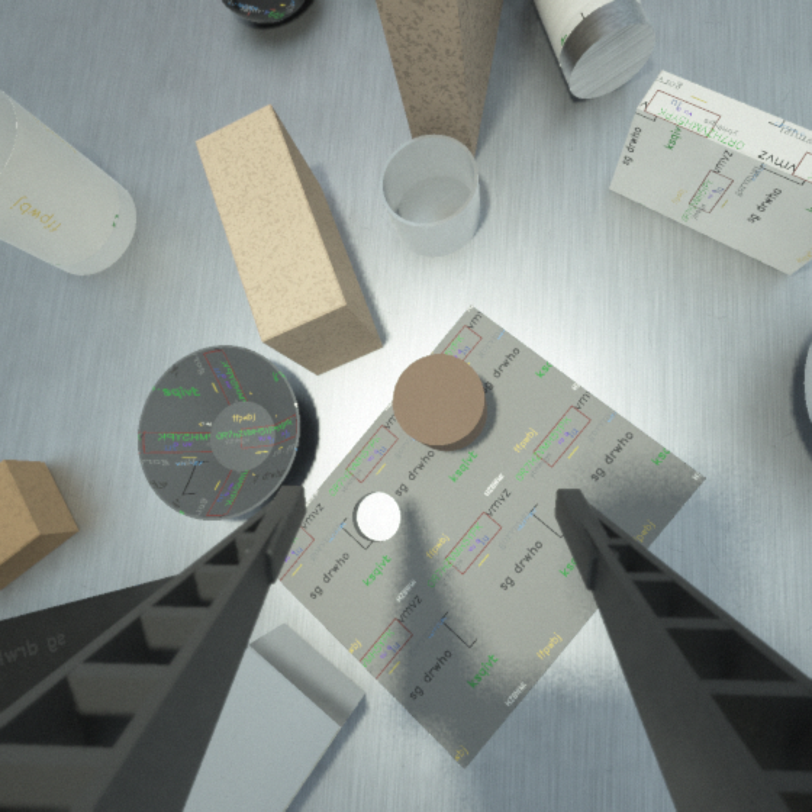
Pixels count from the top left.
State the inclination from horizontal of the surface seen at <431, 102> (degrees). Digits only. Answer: 90
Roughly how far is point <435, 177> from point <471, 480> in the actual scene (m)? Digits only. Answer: 0.17
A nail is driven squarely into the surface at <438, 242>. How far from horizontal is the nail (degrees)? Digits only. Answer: 1
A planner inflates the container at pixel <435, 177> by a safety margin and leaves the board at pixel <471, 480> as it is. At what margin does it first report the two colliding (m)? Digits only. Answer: 0.03
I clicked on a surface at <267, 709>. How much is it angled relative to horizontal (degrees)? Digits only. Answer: 0
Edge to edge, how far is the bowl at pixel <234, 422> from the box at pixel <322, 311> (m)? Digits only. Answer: 0.01
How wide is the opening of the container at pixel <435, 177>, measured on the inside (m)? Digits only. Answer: 0.05
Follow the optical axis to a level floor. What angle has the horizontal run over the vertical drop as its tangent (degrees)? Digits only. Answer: 14
